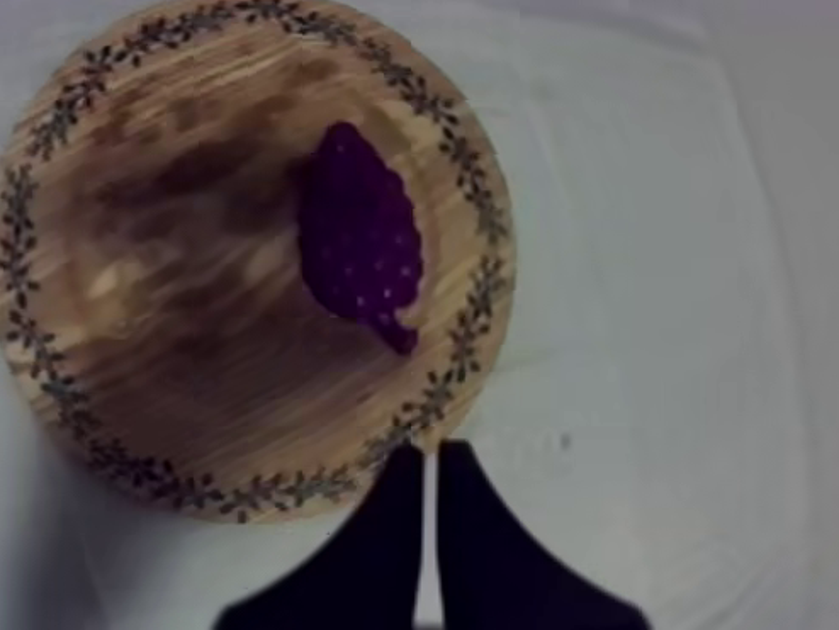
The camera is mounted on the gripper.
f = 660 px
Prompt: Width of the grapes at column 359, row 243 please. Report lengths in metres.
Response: Best guess: 0.063 m.

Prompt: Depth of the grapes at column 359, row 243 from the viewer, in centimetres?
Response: The grapes at column 359, row 243 sits about 32.0 cm away.

